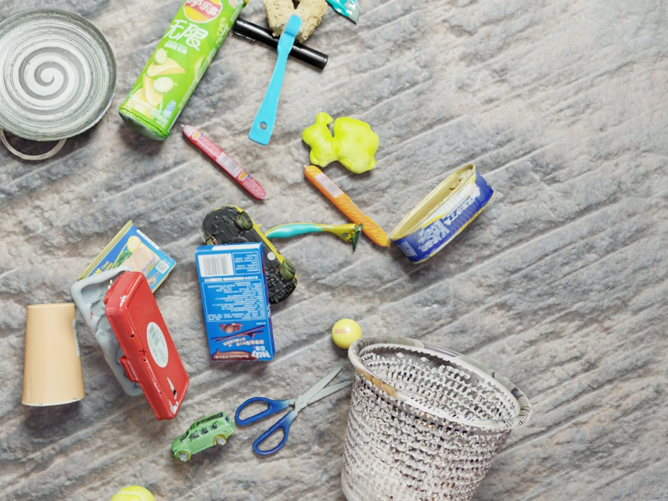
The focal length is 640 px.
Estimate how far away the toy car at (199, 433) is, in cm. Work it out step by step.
Edge pixels: (171, 450), (234, 421)
Actual span across the view ≈ 9.2 cm
Apparent span = √((234 − 171)² + (450 − 421)²) = 69 px
Depth = focal length × actual span ÷ apparent span = 640 × 9.2 ÷ 69 = 85.3 cm
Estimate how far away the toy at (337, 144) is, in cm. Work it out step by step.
Edge pixels: (301, 134), (378, 148)
Actual span across the view ≈ 10.4 cm
Apparent span = √((378 − 301)² + (148 − 134)²) = 78 px
Depth = focal length × actual span ÷ apparent span = 640 × 10.4 ÷ 78 = 85.3 cm
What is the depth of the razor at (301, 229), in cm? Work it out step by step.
Edge pixels: (268, 229), (358, 241)
Actual span across the view ≈ 12.2 cm
Apparent span = √((358 − 268)² + (241 − 229)²) = 91 px
Depth = focal length × actual span ÷ apparent span = 640 × 12.2 ÷ 91 = 85.8 cm
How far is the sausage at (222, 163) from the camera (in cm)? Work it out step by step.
Edge pixels: (182, 124), (265, 197)
Actual span across the view ≈ 14.6 cm
Apparent span = √((265 − 182)² + (197 − 124)²) = 111 px
Depth = focal length × actual span ÷ apparent span = 640 × 14.6 ÷ 111 = 84.2 cm
